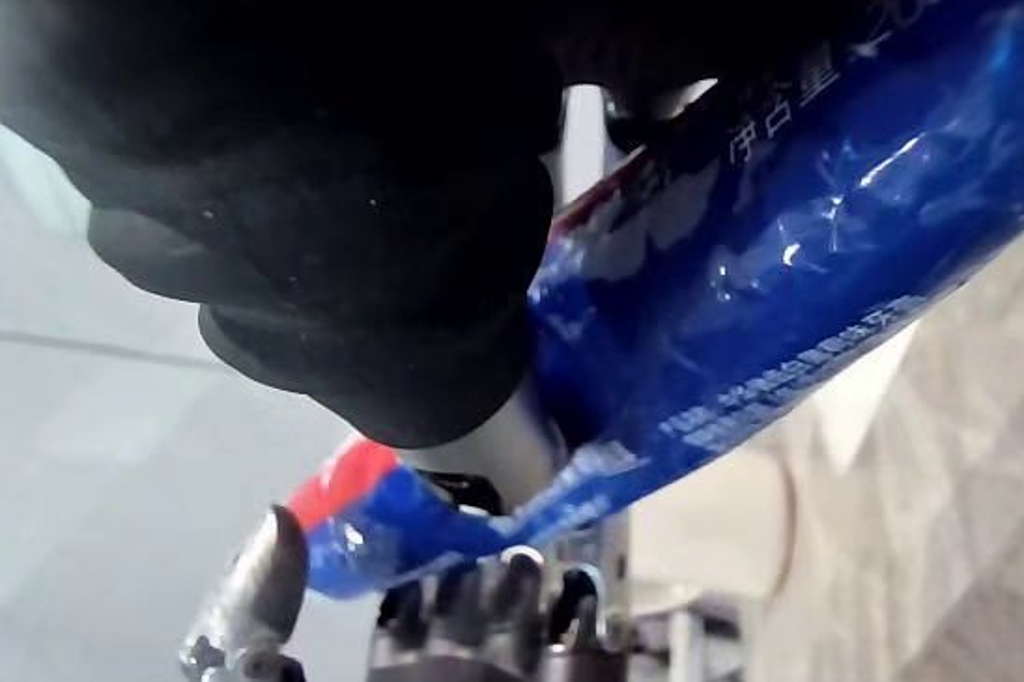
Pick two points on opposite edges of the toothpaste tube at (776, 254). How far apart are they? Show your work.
Real span: about 4.2 cm
Opposite edges: (681, 124), (852, 357)
Span in the image = sqrt((852 - 681)^2 + (357 - 124)^2) = 289 px
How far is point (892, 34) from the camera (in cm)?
6.5
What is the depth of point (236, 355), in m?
0.064
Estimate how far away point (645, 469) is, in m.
0.103
